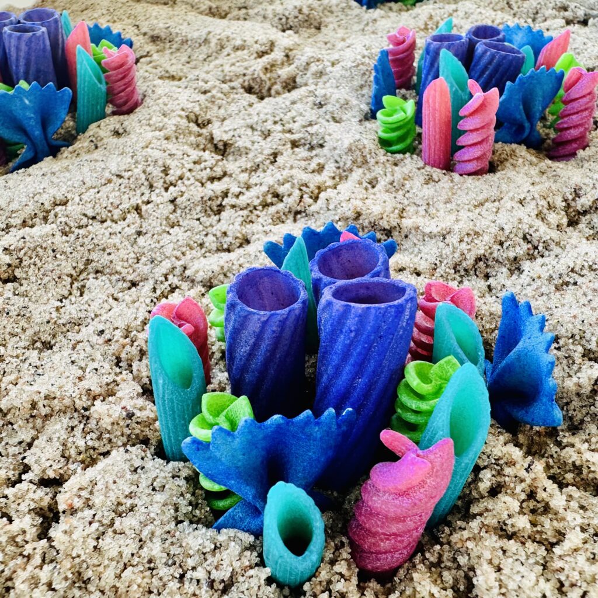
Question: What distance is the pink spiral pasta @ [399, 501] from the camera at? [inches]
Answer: 7.0 in, roughly.

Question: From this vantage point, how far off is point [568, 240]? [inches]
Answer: It's 10.7 in away.

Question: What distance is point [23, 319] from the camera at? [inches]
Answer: 10.1 in from the camera.

